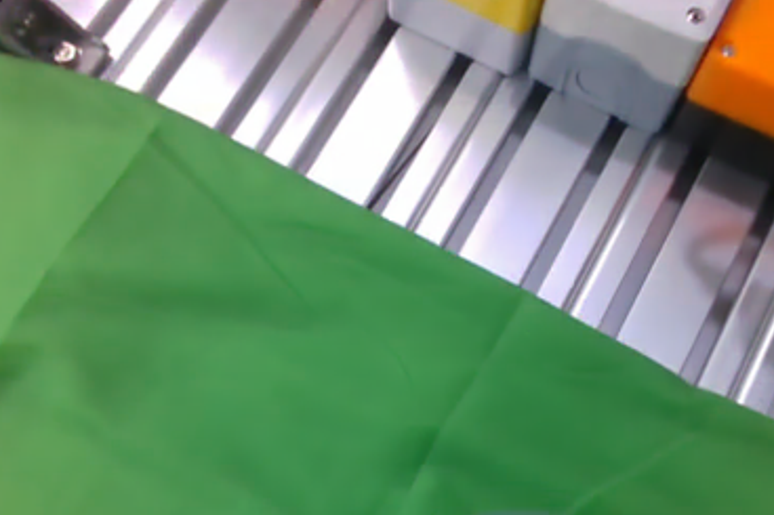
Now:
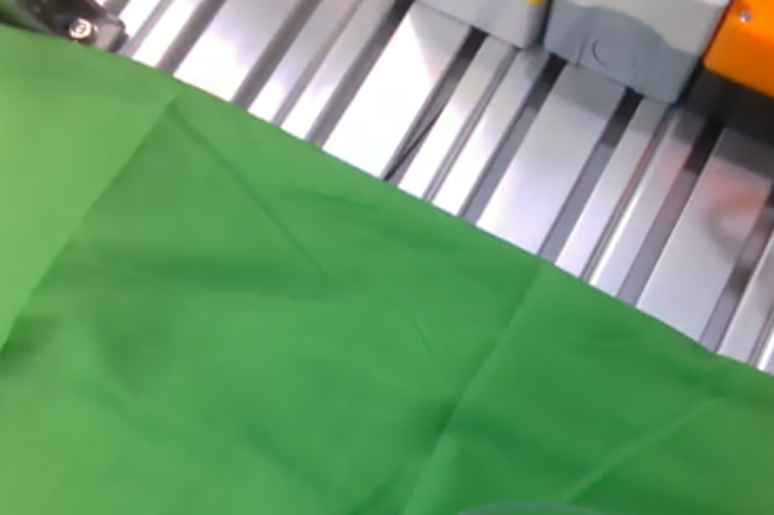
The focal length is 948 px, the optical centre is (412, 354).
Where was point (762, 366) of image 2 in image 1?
[741, 400]
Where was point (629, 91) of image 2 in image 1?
[613, 119]
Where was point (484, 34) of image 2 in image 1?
[469, 60]
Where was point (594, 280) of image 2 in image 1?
[575, 312]
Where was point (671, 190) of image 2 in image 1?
[654, 220]
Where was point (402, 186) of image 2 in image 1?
[386, 214]
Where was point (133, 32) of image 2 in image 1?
[117, 55]
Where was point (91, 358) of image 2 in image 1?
[72, 387]
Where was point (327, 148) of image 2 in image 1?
[310, 175]
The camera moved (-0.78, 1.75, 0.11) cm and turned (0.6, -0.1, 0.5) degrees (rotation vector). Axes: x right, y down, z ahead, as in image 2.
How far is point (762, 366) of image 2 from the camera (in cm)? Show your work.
In image 1: (741, 400)
Lens distortion: small
Without the rotation = (741, 400) rotated by (-0.6, 0.1, -0.5) degrees = (743, 407)
Shift in y = 407 - 366 = 41 px
Pixels from centre = 407 - 354 = 53 px
Depth = (focal length · move down - pixels from centre · move ahead) / shift = (948 · 1.75 - 53 · 0.11) / 41 = (1659 - 5.83) / 41 = 1653.17 / 41 = 40.3 cm
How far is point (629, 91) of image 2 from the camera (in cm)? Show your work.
In image 1: (613, 119)
Lens distortion: small
Without the rotation = (613, 119) rotated by (-0.6, 0.1, -0.5) degrees = (612, 128)
Shift in y = 128 - 91 = 37 px
Pixels from centre = 128 - 354 = -226 px
Depth = (focal length · move down - pixels from centre · move ahead) / shift = (948 · 1.75 - (-226) · 0.11) / 37 = (1659 - (-24.86)) / 37 = 1683.86 / 37 = 45.5 cm
